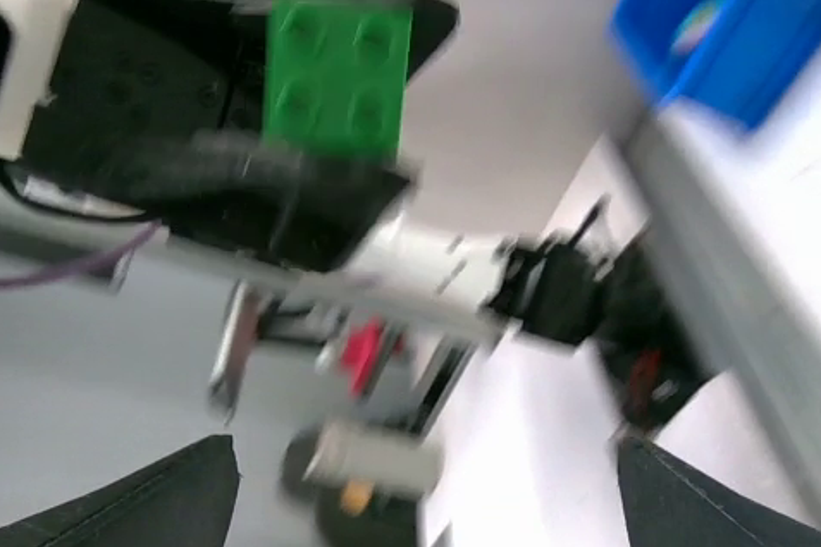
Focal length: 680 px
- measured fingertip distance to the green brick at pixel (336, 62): 94 millimetres
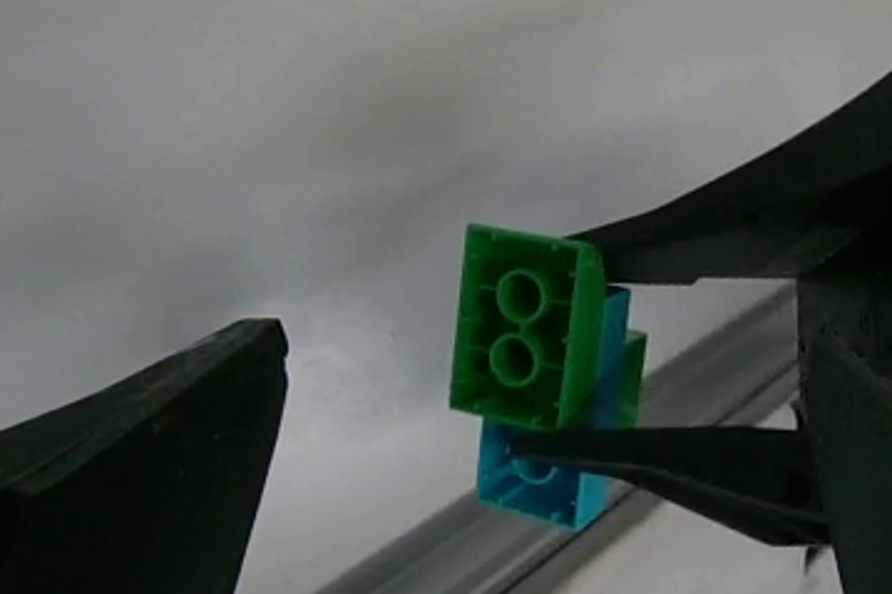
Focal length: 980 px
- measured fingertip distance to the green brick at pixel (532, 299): 90 millimetres
